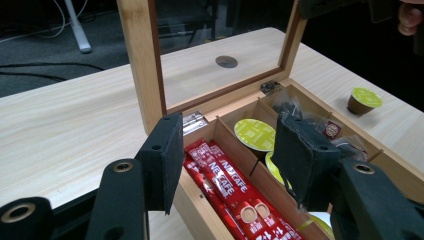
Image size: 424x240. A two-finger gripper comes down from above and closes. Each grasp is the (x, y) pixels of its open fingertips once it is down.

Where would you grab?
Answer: [[339, 96], [377, 119]]

